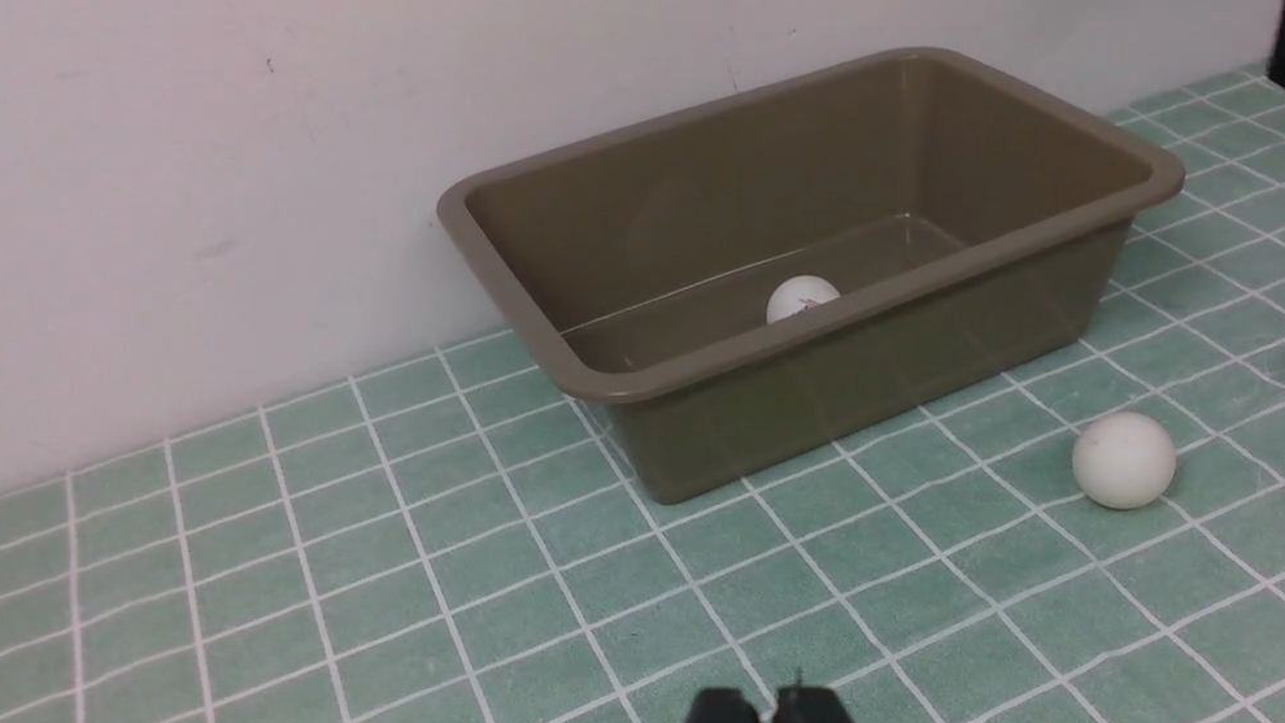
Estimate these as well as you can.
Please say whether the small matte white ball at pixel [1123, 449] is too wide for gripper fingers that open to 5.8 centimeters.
no
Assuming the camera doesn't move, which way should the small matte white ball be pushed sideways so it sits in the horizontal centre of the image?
left
